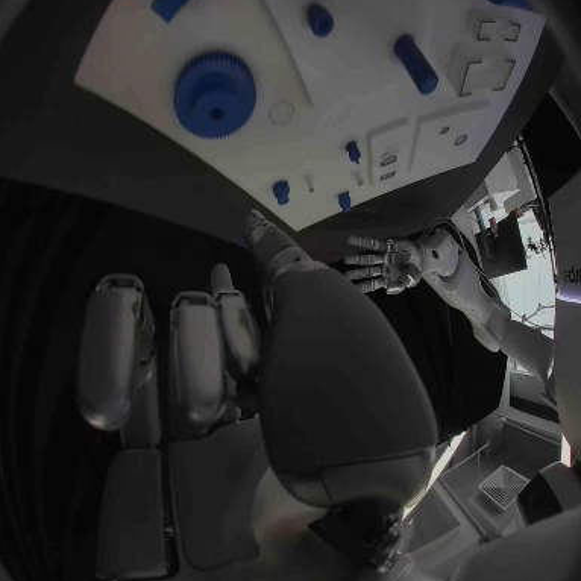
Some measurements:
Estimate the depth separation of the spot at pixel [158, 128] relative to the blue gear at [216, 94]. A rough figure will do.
20 millimetres
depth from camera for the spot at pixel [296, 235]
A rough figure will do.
441 millimetres
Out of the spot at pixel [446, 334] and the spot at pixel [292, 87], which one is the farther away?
the spot at pixel [446, 334]
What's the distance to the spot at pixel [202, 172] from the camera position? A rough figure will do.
195 millimetres
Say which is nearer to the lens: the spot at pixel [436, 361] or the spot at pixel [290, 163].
the spot at pixel [290, 163]
